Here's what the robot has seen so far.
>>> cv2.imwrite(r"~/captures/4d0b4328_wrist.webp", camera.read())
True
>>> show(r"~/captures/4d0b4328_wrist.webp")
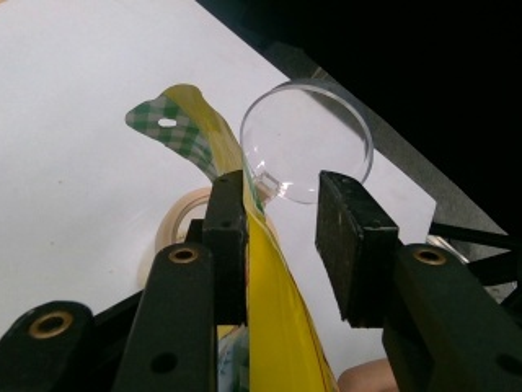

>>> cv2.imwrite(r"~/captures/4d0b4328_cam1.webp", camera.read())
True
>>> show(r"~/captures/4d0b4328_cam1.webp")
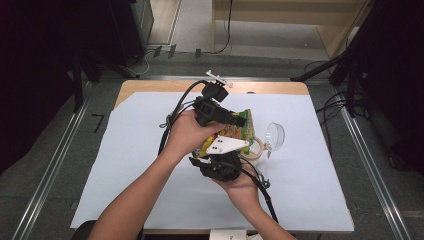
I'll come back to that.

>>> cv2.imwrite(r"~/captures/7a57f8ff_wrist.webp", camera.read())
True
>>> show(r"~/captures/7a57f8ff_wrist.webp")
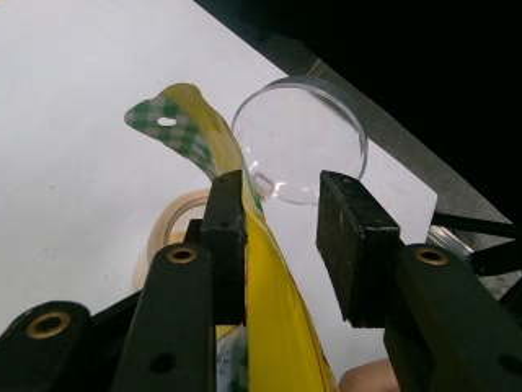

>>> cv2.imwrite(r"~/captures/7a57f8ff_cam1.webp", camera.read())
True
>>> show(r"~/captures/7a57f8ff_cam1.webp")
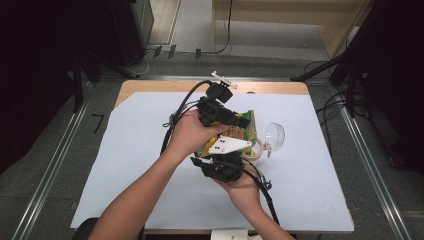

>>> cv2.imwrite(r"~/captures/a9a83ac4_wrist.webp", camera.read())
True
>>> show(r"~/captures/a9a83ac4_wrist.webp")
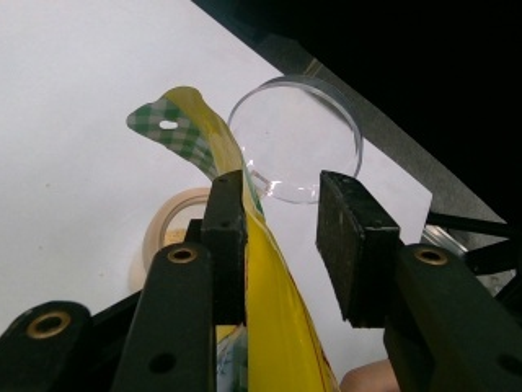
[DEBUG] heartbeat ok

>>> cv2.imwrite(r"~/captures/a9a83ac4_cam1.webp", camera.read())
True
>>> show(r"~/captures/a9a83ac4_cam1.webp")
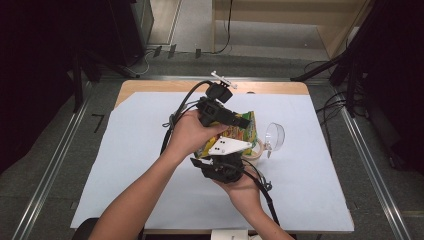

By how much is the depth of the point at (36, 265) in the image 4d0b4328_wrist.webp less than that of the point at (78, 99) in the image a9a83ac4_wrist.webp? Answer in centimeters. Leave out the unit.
6.7
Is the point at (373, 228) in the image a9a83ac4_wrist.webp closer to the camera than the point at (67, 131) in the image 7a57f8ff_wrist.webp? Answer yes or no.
Yes.
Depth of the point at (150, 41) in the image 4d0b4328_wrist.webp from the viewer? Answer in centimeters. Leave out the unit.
38.1
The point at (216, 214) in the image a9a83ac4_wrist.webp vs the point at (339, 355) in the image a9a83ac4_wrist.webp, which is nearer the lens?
point at (216, 214) in the image a9a83ac4_wrist.webp
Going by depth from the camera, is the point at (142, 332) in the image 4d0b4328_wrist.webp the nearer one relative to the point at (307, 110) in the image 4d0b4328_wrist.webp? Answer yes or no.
Yes.
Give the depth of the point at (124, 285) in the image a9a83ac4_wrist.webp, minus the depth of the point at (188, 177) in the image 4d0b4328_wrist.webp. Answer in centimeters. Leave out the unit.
-6.1
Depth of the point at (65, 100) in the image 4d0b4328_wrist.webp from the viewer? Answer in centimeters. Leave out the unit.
31.1
